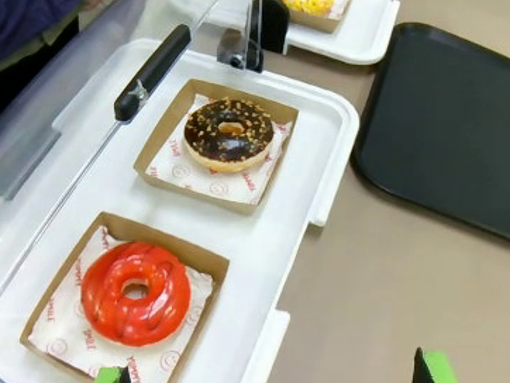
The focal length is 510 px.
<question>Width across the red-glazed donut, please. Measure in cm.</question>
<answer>Approx. 8.9 cm</answer>
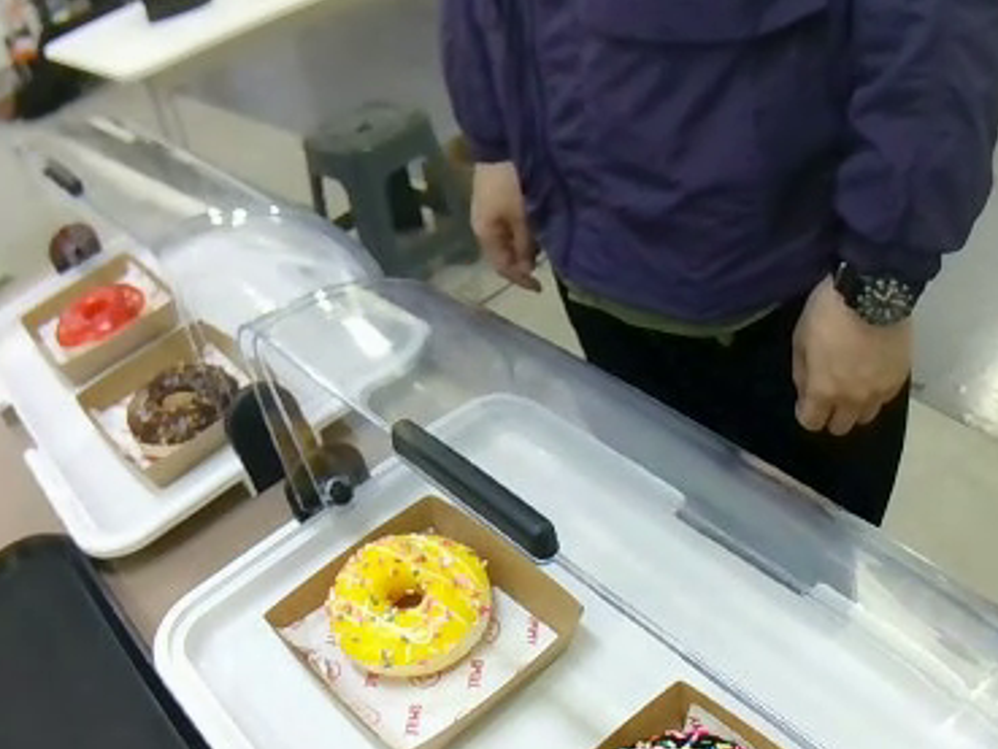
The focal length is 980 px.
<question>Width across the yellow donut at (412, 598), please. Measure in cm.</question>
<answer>Approx. 9.3 cm</answer>
